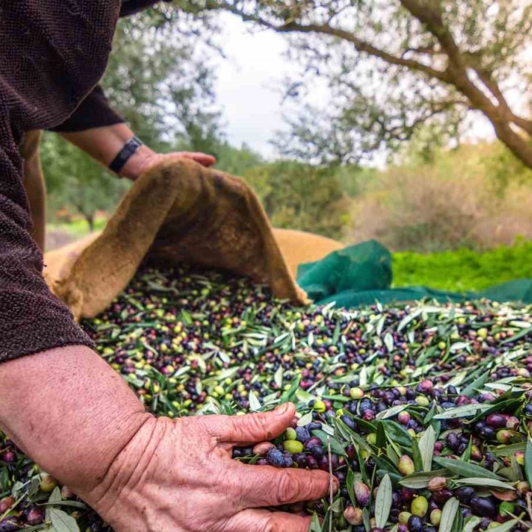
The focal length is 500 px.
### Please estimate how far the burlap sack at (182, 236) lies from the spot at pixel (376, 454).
87.7 centimetres

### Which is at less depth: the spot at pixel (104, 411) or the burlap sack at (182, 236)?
the spot at pixel (104, 411)

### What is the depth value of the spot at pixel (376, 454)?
72.0 centimetres

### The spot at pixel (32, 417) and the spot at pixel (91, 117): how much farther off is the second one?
60.3 centimetres

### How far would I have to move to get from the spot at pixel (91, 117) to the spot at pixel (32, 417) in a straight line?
83.8 centimetres

